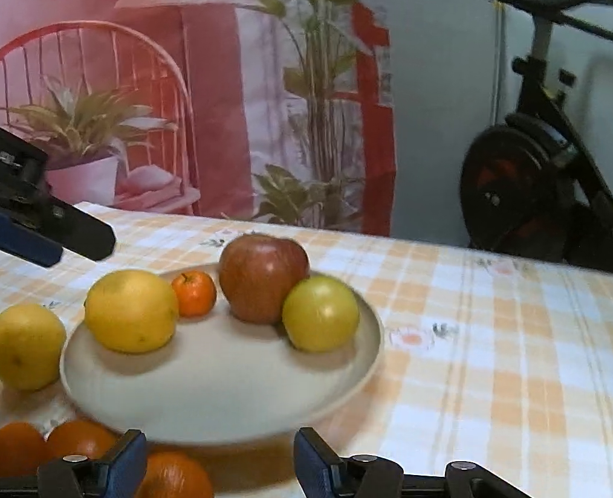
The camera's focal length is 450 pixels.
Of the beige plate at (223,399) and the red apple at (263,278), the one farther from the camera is the red apple.
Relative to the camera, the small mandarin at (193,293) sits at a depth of 308 millimetres.
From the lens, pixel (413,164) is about 1521 millimetres away.
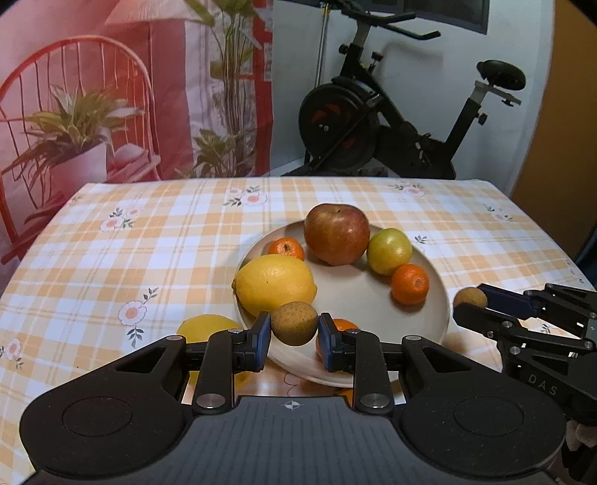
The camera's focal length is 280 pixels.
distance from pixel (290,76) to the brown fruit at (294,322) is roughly 1541 millimetres
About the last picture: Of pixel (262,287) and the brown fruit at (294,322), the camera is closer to the brown fruit at (294,322).
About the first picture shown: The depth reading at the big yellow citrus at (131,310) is 253 millimetres.
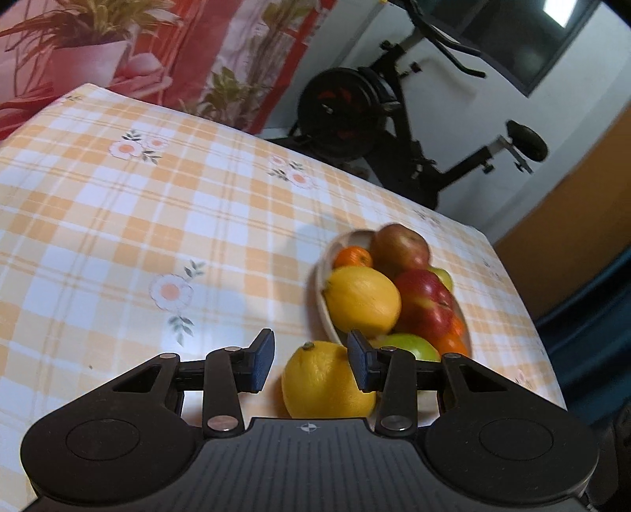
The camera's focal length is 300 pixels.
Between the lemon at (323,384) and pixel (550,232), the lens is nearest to the lemon at (323,384).
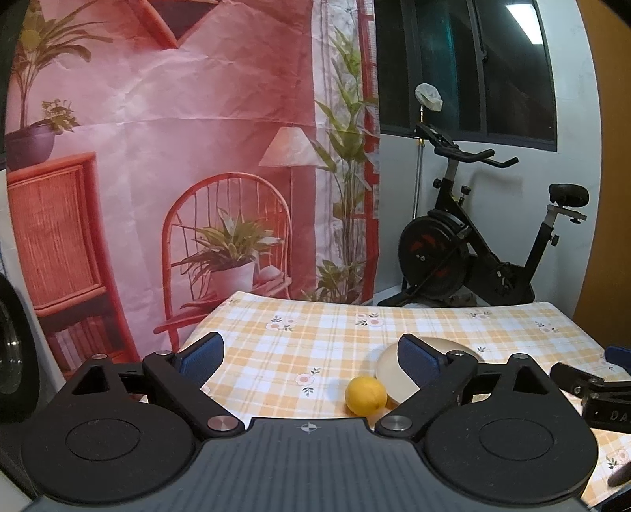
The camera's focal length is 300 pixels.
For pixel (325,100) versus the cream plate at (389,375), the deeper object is pixel (325,100).
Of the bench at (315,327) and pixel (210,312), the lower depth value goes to the bench at (315,327).
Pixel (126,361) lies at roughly 593 millimetres from the camera.
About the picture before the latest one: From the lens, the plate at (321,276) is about 237 millimetres away.
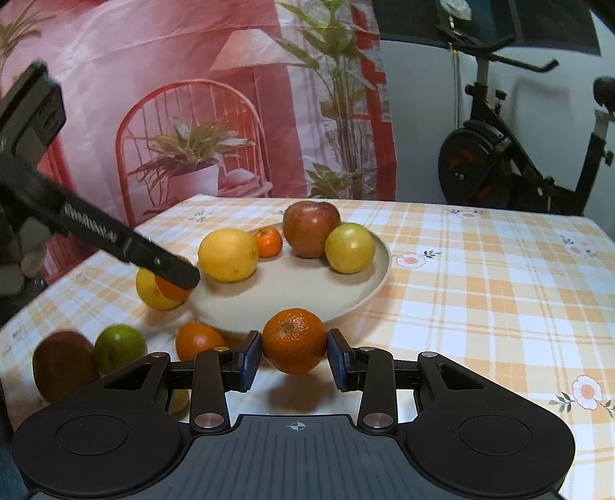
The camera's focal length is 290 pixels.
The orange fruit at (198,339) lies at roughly 186 millimetres from the camera.
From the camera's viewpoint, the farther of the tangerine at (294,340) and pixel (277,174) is pixel (277,174).
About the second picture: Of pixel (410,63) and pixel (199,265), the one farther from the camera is pixel (410,63).
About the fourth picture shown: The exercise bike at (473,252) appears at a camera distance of 1383 millimetres.
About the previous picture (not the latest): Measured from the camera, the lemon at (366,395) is 355 millimetres away.
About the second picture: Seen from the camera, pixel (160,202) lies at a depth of 383 millimetres.
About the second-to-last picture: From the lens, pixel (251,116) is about 697 millimetres away.
